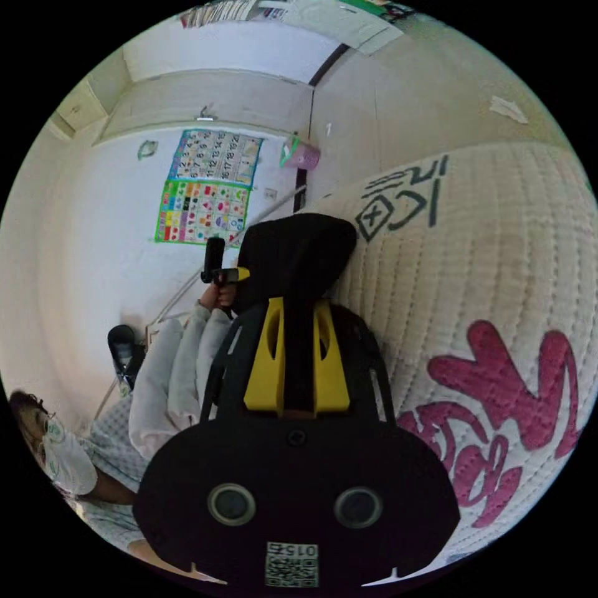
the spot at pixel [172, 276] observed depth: 1037 mm
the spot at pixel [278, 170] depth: 1073 mm
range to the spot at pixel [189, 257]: 1047 mm
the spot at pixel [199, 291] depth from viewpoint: 1133 mm
